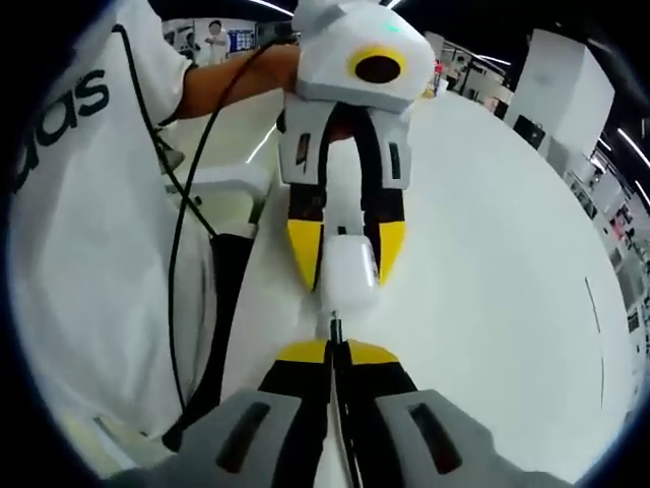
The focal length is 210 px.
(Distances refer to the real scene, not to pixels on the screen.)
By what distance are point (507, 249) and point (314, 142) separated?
0.254m

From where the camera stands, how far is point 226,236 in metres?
0.304

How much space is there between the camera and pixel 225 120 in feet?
5.893

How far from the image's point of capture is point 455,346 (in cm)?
13.8

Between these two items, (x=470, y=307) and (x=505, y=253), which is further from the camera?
(x=505, y=253)

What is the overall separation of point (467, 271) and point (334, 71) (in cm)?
20.1

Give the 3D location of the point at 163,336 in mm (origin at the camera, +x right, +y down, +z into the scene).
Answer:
(-185, 94, 158)

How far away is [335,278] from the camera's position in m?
0.132

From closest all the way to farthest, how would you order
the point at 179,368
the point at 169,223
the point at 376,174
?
the point at 376,174, the point at 179,368, the point at 169,223

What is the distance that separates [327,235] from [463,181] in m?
0.245

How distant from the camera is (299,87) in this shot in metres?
0.106

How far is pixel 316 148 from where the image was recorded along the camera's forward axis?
0.127 meters

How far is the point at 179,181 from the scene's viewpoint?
0.342 meters

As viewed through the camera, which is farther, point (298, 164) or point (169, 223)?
point (169, 223)

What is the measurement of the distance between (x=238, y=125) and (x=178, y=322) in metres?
2.140

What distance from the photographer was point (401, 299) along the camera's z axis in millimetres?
160

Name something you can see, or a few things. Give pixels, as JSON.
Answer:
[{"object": "black lead", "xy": [194, 204]}]

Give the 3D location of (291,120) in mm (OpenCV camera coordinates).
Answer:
(-29, -83, 121)
